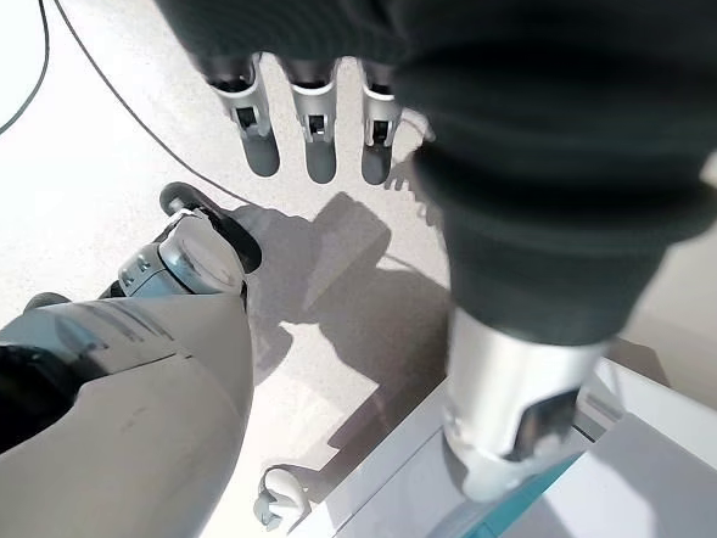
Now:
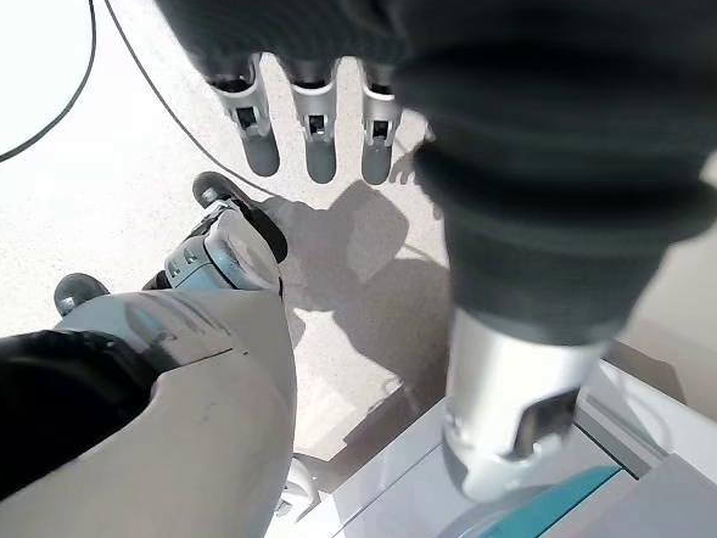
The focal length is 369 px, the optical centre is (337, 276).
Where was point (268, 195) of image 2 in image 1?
[242, 203]
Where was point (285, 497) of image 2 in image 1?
[274, 509]
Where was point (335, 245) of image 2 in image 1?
[311, 250]
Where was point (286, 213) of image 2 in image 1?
[260, 221]
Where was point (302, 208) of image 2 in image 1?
[277, 216]
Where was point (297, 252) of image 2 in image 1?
[273, 259]
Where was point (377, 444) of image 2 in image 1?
[368, 449]
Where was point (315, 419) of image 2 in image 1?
[303, 427]
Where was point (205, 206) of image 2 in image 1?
[170, 215]
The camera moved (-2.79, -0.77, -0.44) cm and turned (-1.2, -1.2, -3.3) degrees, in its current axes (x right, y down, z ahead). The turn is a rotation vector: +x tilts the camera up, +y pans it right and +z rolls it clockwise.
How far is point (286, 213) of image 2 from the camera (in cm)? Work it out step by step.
Same point in image 1: (260, 221)
Lens distortion: small
Corrected for the turn = (260, 221) rotated by (1.2, 1.2, 3.3) degrees = (271, 209)
Parallax in x = 271 − 286 = -15 px
Pixels from centre = 271 − 337 = -66 px
Depth = (focal length × move right − pixels from centre × move ahead) ÷ parallax = (369 × (-2.79) − (-66) × (-0.44)) ÷ (-15) = (-1029.51 − 29.04) ÷ (-15) = -1058.55 ÷ (-15) = 70.6 cm
